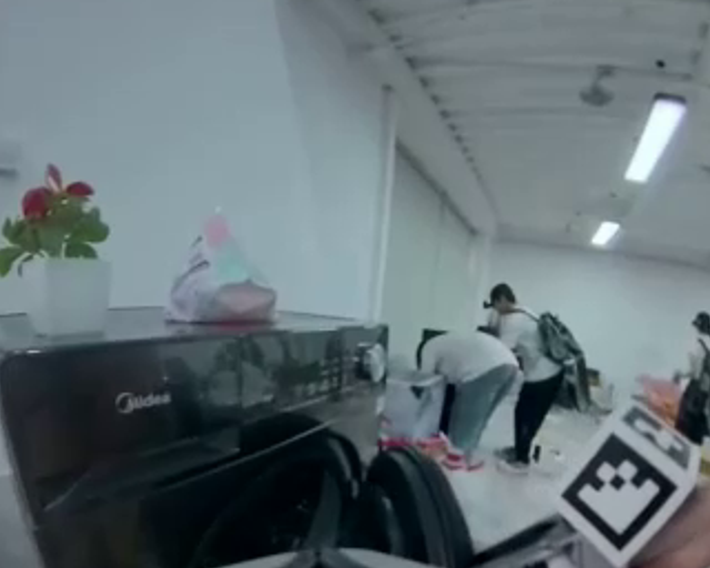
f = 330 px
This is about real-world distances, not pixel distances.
1. Estimate the distance that separates the spot at pixel <613, 320> and the spot at pixel <529, 518>.
Estimated: 4.47 m.
2. The spot at pixel <114, 267> and the spot at pixel <178, 473>: which of them is farther from the lens?
The spot at pixel <114, 267> sits farther back.
3. What depth would a depth sensor at the camera report for the spot at pixel <613, 320>?
About 4.76 m.
4. Need to know the nearer one: the spot at pixel <327, 158> or the spot at pixel <318, 364>.
Pretty sure it's the spot at pixel <318, 364>.
